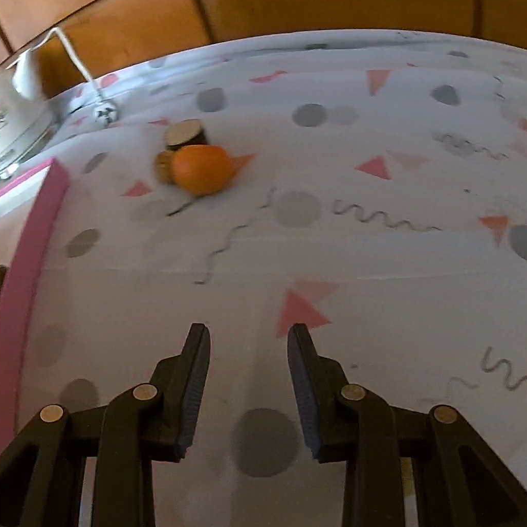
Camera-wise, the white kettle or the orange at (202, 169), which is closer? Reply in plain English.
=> That would be the orange.
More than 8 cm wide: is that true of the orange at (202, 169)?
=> no
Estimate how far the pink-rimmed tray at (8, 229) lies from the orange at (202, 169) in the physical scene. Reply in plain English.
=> Roughly 24.1 cm.
